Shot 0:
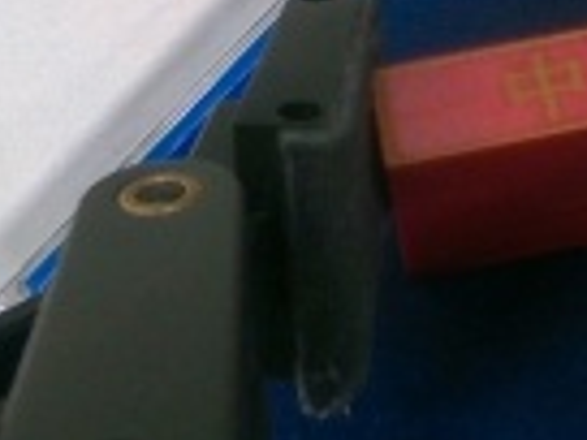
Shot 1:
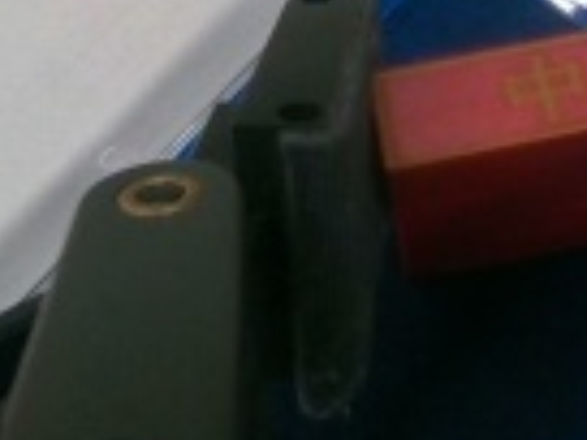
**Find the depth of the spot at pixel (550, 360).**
~12.0 centimeters.

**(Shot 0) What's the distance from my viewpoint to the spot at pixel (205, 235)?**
~7.5 centimeters.

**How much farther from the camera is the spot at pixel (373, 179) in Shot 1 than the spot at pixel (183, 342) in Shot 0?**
3.1 centimeters.

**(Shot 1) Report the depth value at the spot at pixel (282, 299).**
~8.7 centimeters.

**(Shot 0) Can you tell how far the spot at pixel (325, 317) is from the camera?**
~8.7 centimeters.

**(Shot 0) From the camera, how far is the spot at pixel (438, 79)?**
~9.8 centimeters.

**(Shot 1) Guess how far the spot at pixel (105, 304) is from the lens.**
~6.9 centimeters.

